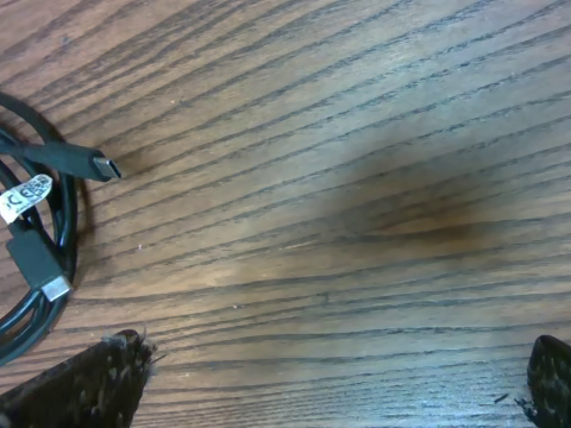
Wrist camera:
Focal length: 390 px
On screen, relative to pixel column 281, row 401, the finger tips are higher.
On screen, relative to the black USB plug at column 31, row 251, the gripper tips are lower.
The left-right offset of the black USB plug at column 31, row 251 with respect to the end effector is 120mm to the left.
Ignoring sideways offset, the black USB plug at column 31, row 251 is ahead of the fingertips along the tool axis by 55mm.
